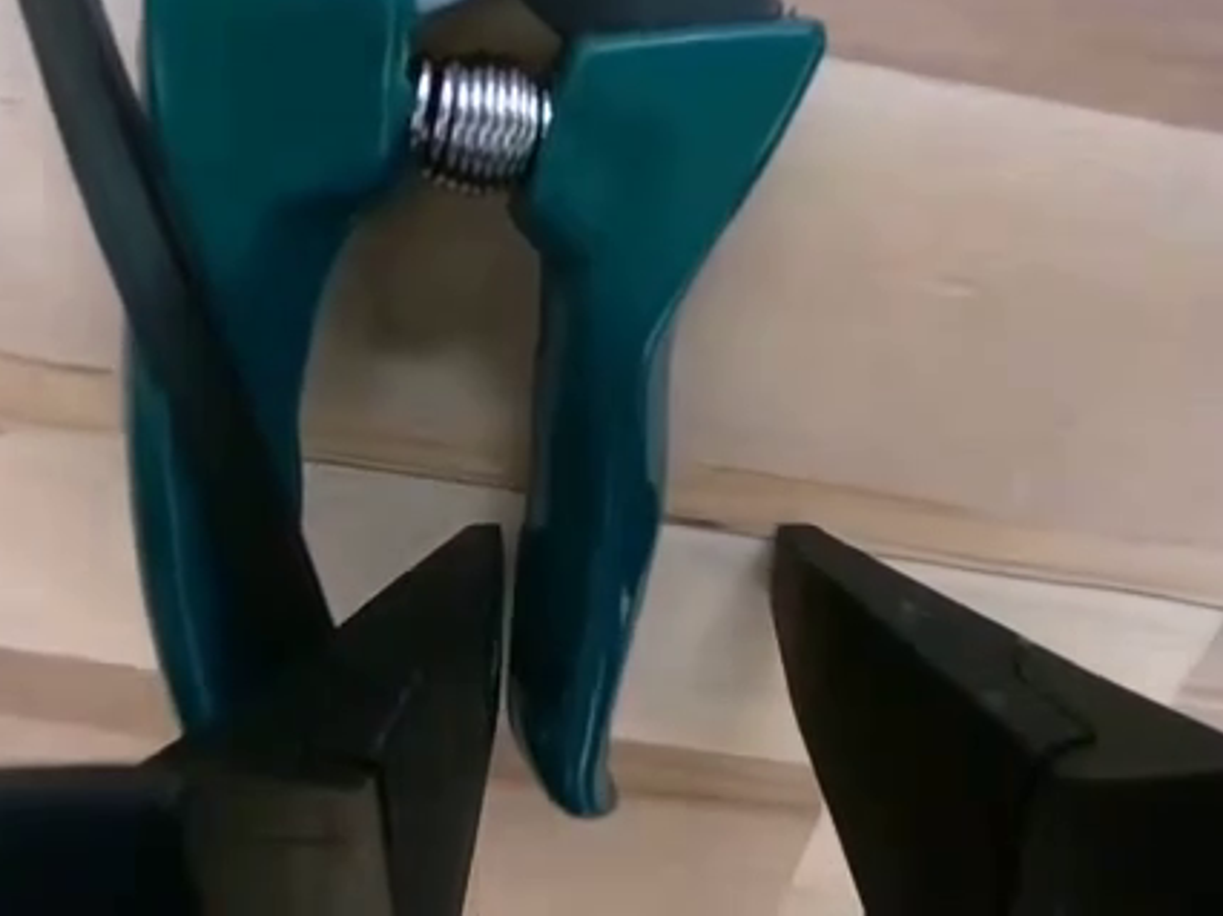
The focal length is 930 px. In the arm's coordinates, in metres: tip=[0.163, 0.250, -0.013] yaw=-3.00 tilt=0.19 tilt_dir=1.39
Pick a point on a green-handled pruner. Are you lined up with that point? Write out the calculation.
Green-handled pruner: at (302, 107)
Going straight down, the gripper lands at: (656, 560)
Gap right in the image: about -0.029 m
Gap up in the image: about 0.056 m
Image right, in the arm's axes = (cos(yaw), sin(yaw)) = (cos(-3.00), sin(-3.00)) = (-0.990, -0.141)
Image up, in the arm's axes = (-sin(yaw), cos(yaw)) = (0.141, -0.990)
Move = gap right * image right + gap up * image up = -0.029 * (-0.990, -0.141) + 0.056 * (0.141, -0.990) = (0.037, -0.051) m
Target = tip + move = (0.163, 0.250) + (0.037, -0.051) = (0.200, 0.199) m
Length of the move = sqrt(0.037^2 + (-0.051)^2) = 0.063 m
Lined up (within 0.02 m)? 0.063 >= 0.02, so no
